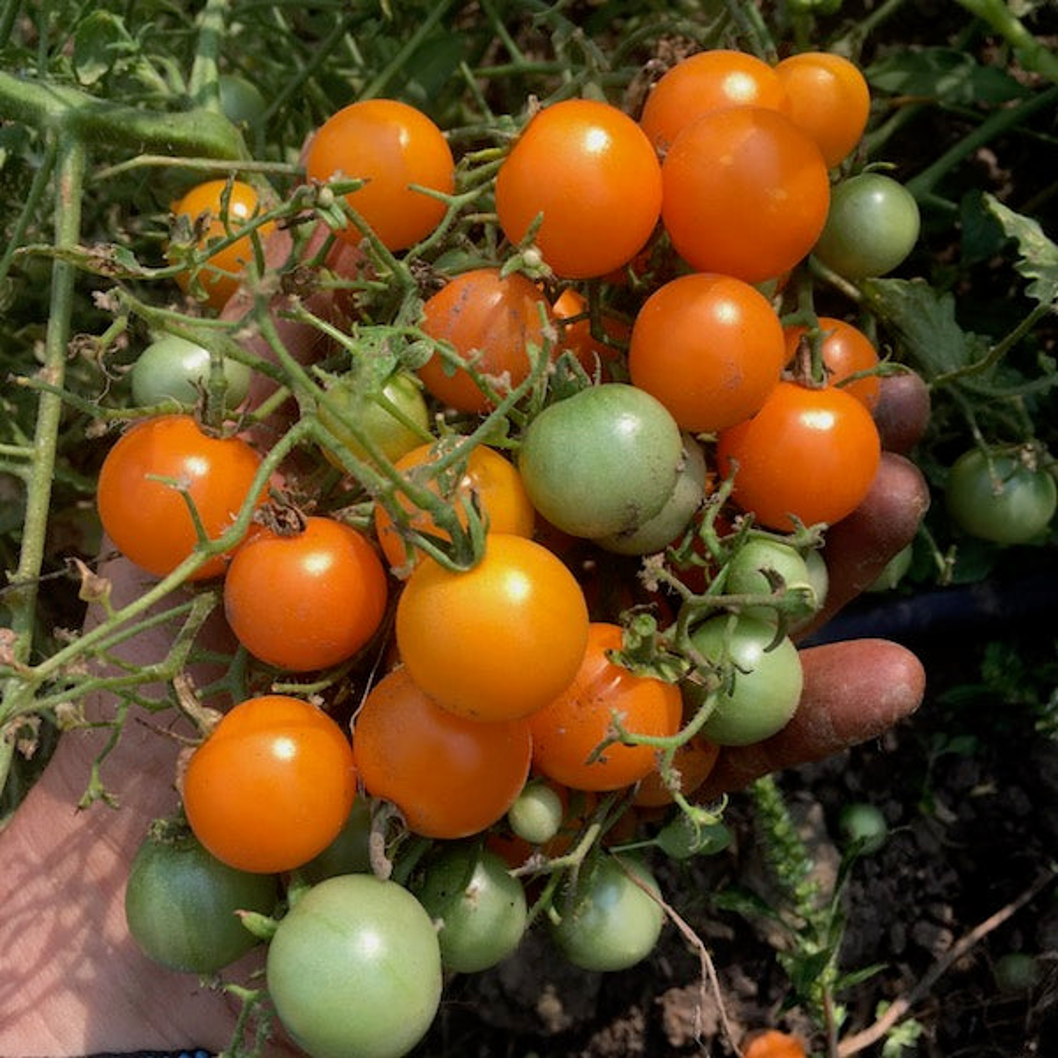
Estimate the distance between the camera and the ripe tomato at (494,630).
26.4cm.
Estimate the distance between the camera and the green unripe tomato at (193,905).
29.3cm.
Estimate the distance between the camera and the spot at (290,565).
28.4cm.
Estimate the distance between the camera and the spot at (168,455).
29.4cm.
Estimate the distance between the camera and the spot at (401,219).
31.4cm.
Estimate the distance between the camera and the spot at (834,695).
32.7cm.
